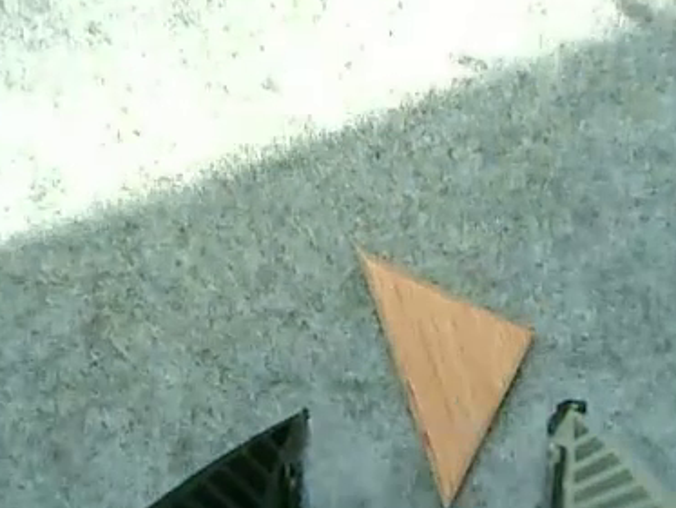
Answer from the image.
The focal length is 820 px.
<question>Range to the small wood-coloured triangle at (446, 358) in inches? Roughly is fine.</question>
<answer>6 in.</answer>
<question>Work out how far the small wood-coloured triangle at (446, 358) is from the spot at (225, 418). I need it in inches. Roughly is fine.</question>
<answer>2 in.</answer>
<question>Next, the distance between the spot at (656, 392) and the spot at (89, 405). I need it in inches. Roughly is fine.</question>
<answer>4 in.</answer>
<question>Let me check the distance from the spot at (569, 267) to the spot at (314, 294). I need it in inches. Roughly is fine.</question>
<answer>2 in.</answer>
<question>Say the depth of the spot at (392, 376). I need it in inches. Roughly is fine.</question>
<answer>6 in.</answer>
